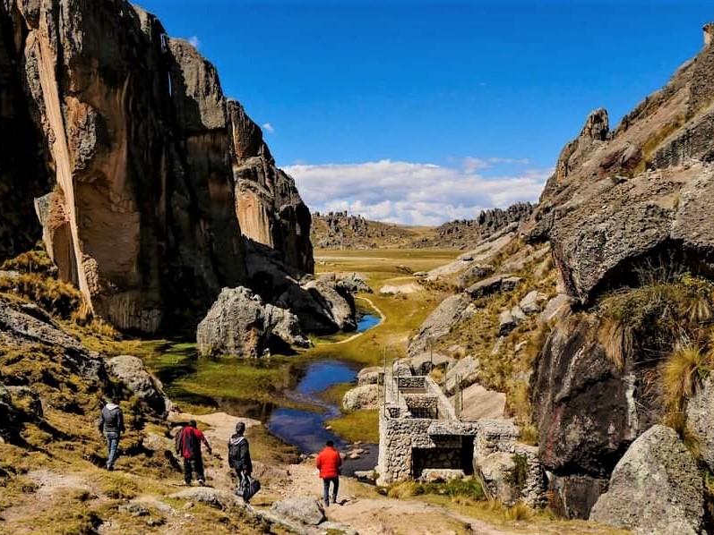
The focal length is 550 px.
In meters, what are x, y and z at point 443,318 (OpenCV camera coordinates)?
(7.84, 4.65, 51.37)

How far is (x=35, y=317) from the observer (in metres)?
28.7

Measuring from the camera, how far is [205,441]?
18.7m

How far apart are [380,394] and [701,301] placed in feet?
70.0

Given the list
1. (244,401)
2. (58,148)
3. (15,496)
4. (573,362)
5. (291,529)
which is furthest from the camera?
(58,148)

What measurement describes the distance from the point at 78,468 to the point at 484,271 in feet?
158

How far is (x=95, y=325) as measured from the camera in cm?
6294

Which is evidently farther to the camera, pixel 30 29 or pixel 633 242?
pixel 30 29

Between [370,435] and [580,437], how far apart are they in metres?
19.4

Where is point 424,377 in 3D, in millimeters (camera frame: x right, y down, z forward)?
(3926, 6519, 32912)

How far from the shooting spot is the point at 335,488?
1938 cm

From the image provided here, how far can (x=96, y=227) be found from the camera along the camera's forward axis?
6417 centimetres

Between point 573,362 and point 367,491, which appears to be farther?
point 367,491

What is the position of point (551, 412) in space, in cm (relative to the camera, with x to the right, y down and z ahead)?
(642, 482, 1870)

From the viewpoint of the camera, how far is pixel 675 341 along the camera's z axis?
621 inches

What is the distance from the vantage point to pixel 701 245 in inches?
615

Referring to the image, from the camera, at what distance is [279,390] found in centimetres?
4742

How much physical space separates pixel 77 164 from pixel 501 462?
56.7m

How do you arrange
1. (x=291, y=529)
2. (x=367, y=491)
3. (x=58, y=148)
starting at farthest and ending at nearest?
(x=58, y=148)
(x=367, y=491)
(x=291, y=529)

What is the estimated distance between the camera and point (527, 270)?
46.5 metres

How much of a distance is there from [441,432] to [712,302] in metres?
11.8

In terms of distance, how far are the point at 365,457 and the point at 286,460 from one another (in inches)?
175

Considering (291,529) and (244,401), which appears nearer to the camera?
(291,529)
